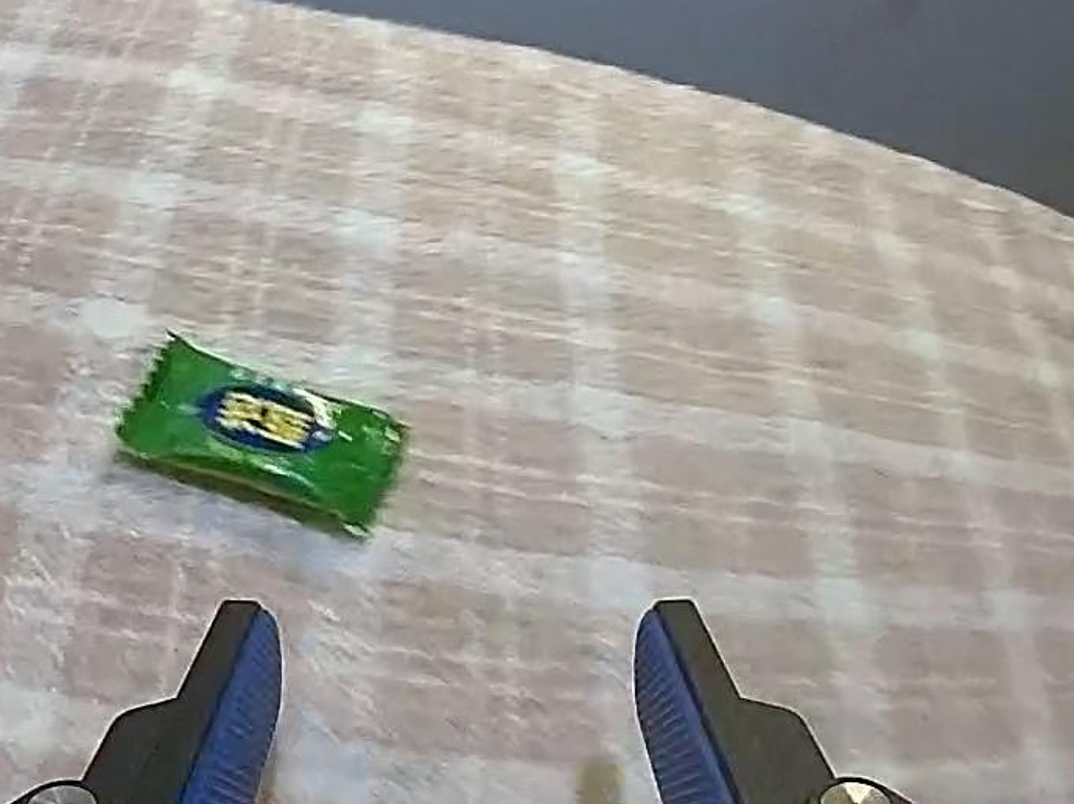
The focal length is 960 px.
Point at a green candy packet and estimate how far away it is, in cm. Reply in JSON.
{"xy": [204, 415], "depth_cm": 15.9}
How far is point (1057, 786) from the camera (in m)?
0.159
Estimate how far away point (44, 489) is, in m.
0.148
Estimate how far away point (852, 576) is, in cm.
18.1
